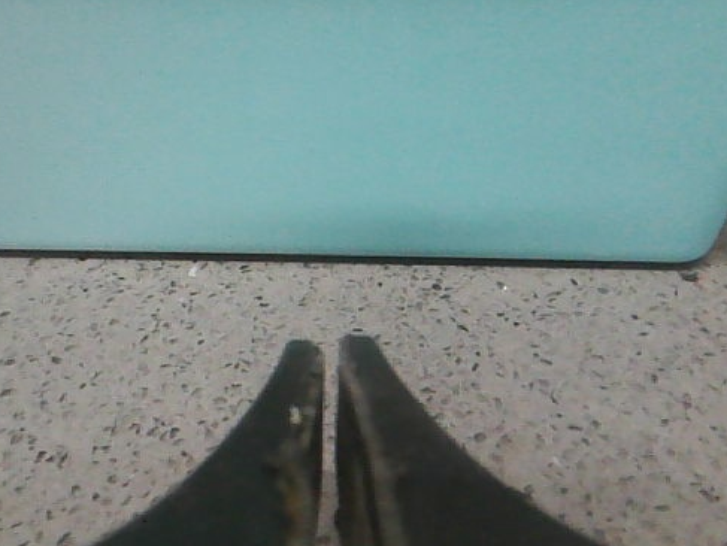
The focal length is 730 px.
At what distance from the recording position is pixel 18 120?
179 millimetres

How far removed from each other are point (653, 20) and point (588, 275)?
0.079 meters

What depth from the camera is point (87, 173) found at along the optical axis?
0.191 meters

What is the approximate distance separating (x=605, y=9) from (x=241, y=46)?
8.1 cm

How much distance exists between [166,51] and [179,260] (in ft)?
0.232

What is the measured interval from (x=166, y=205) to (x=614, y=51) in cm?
11.9

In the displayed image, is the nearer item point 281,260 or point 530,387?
point 530,387

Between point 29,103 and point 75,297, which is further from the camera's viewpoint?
point 75,297

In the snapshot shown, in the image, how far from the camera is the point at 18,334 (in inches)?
7.61

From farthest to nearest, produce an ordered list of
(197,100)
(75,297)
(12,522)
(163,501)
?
(75,297) > (197,100) > (12,522) > (163,501)

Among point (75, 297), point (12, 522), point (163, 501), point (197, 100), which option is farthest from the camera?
point (75, 297)

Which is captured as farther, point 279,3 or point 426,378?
point 426,378

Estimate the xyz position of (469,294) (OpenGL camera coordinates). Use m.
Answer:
(0.030, -0.006, -0.210)

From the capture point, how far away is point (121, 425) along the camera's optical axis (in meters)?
0.172

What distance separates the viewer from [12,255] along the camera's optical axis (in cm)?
21.7

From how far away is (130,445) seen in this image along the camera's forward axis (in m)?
0.169

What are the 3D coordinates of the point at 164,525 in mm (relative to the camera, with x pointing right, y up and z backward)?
(-16, -20, -61)

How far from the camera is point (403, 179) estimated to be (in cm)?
19.2

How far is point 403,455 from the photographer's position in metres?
0.080

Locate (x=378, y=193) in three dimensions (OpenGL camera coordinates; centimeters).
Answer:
(0.4, 2.1, -19.6)

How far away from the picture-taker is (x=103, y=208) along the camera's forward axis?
0.200 m

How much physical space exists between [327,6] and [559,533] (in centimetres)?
12.5

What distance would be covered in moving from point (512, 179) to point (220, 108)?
0.253ft
